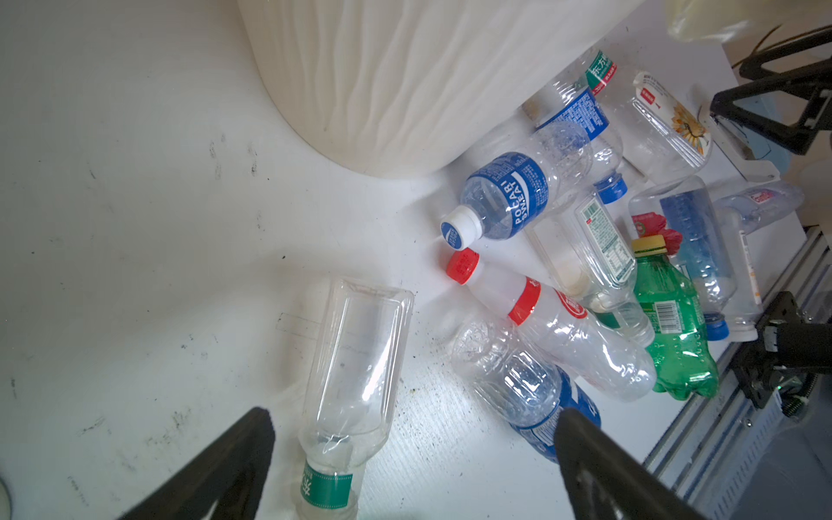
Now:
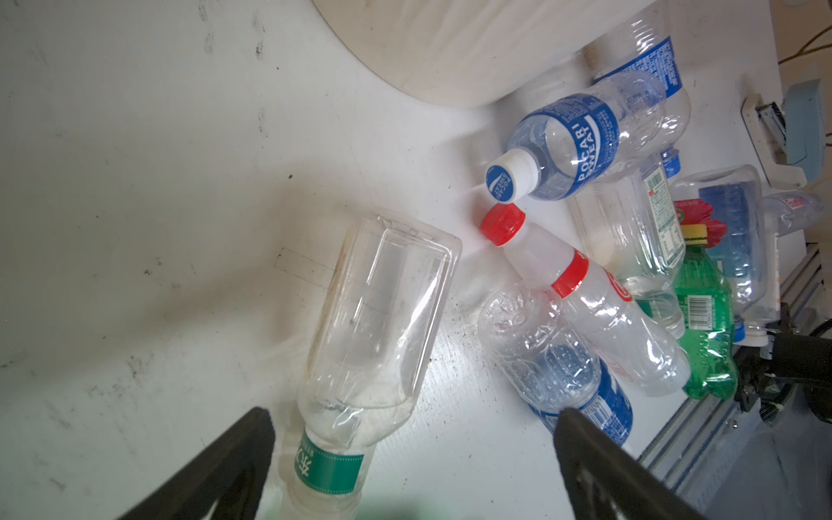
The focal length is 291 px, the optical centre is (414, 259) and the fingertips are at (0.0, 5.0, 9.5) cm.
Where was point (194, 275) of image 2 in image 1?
[217, 344]
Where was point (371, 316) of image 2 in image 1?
[357, 358]
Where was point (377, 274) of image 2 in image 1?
[353, 326]
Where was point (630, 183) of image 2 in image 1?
[573, 214]
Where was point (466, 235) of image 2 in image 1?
[433, 279]
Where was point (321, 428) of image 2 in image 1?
[318, 456]
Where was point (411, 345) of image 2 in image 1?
[383, 380]
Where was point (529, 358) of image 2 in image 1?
[490, 379]
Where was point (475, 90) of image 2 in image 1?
[421, 166]
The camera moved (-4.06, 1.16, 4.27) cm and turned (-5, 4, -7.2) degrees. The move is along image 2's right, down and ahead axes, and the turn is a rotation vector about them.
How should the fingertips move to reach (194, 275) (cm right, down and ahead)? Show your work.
Match in image 1: (217, 344)
Lens distortion: small, but non-square pixels can throw off triangulation
Depth by eye: about 15.2 cm
Right of the camera = (x - centre x) * depth / focal length = (194 - 414) * 15.2 / 291 = -11.5 cm
Down from the camera = (y - centre y) * depth / focal length = (275 - 259) * 15.2 / 291 = 0.8 cm
Offset = (right, down, depth) - fingertips = (-11.5, 0.8, 15.2) - (0.0, 5.0, 9.5) = (-11.5, -4.2, 5.7) cm
Between the fingers? no
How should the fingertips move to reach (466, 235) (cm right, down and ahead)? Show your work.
Match in image 1: (433, 279)
Lens distortion: small
Corrected for the turn = (433, 279) rotated by (5, -4, 7.2) degrees = (412, 255)
Parallax in x = 412 - 466 = -54 px
Pixels from centre = 412 - 414 = -2 px
Depth = (focal length * move right - pixels from centre * move ahead) / parallax = (291 * (-4.06) - (-2) * 4.27) / (-54) = (-1181.46 - (-8.54)) / (-54) = -1172.92 / (-54) = 21.7 cm
Right of the camera: about 3.8 cm
Down from the camera: about -1.6 cm
Offset = (right, down, depth) - fingertips = (3.8, -1.6, 21.7) - (0.0, 5.0, 9.5) = (3.8, -6.6, 12.2) cm
Between the fingers? no
